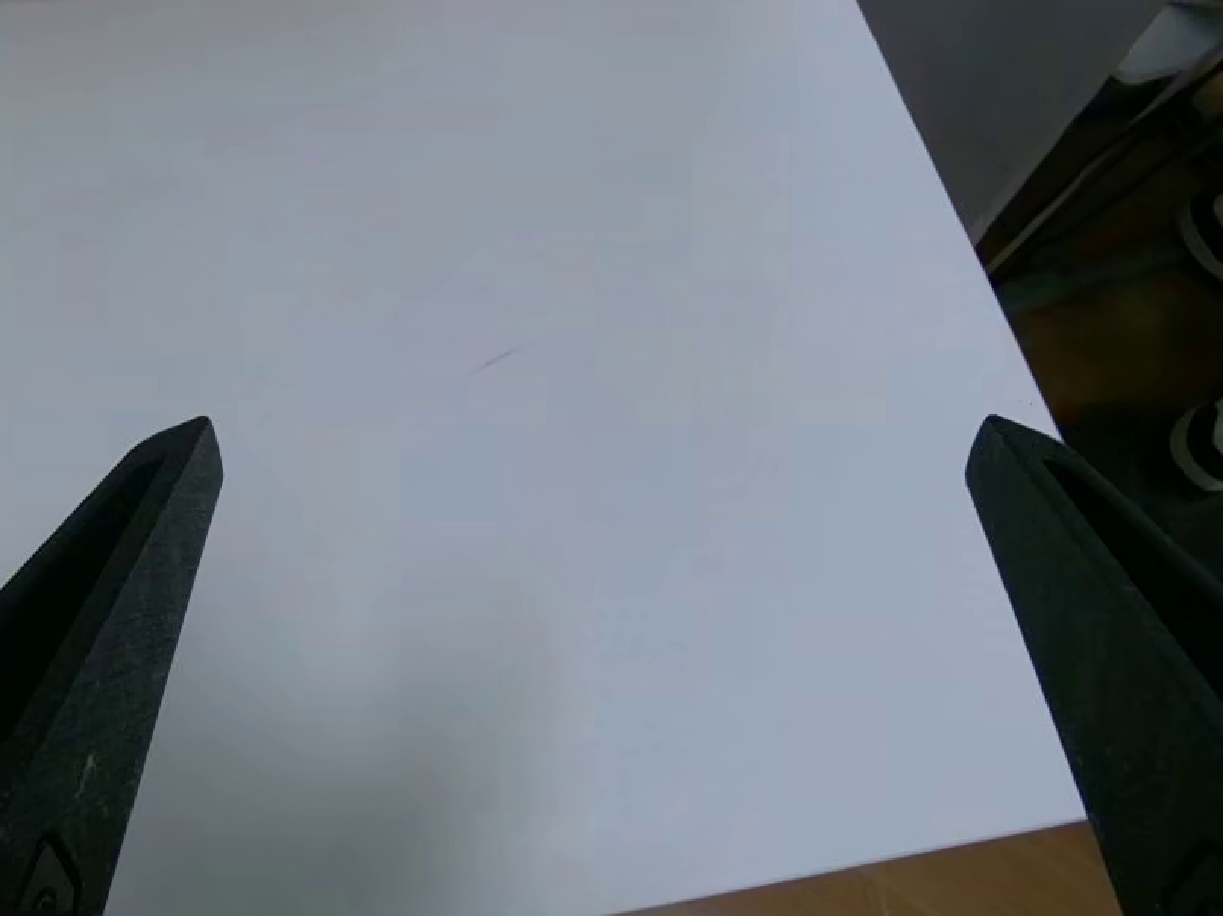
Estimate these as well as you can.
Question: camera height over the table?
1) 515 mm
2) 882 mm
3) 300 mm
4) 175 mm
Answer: 3)

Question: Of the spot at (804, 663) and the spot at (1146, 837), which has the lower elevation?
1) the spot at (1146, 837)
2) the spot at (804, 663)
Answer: 2)

